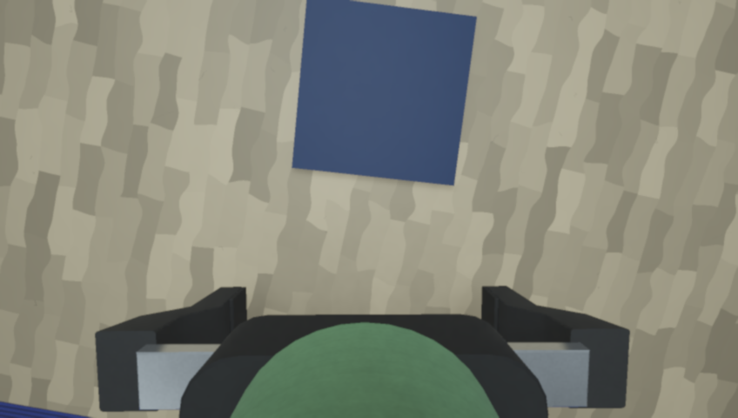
Next, the distance between the tile at <382, 91> and pixel <616, 246>. I need it in cm.
=> 15.0 centimeters
What is the depth value of pixel <14, 317> in cm?
=> 20.5 centimeters
Give the depth of the tile at <382, 91> relative to the camera. I need it in cm.
=> 19.3 centimeters
Depth reading at pixel <373, 201> in cm?
=> 20.3 centimeters
Pixel <666, 353> to pixel <188, 124>, how far in cm?
=> 28.5 centimeters
Checking: how far is pixel <616, 246> from my camera right now in cm?
=> 20.9 centimeters
